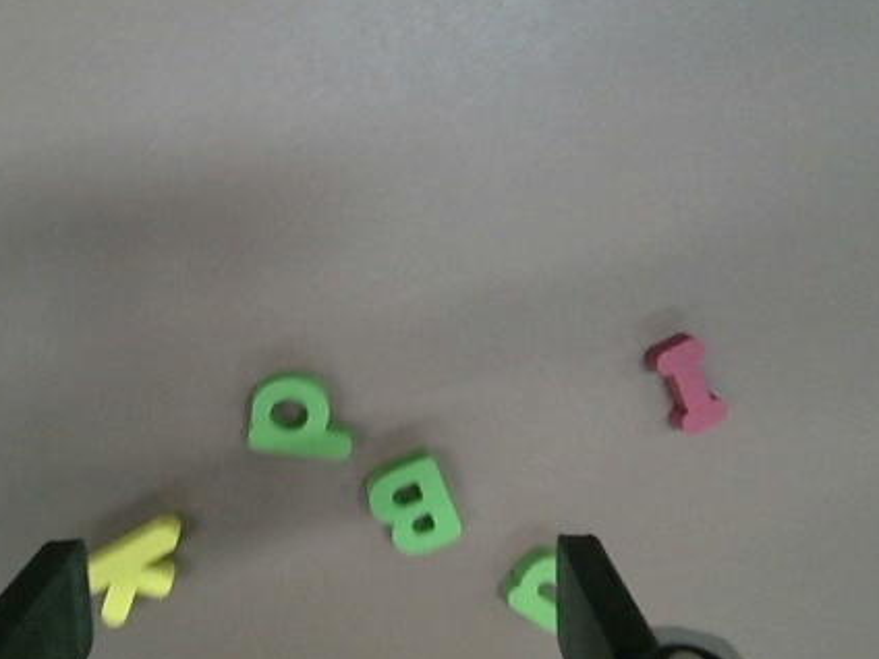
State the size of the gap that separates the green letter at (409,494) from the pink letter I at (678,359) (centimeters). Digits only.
7.6
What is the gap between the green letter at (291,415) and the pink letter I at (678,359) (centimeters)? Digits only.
9.9
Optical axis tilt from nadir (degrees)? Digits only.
20
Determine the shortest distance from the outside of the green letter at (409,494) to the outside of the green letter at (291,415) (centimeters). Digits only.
1.3
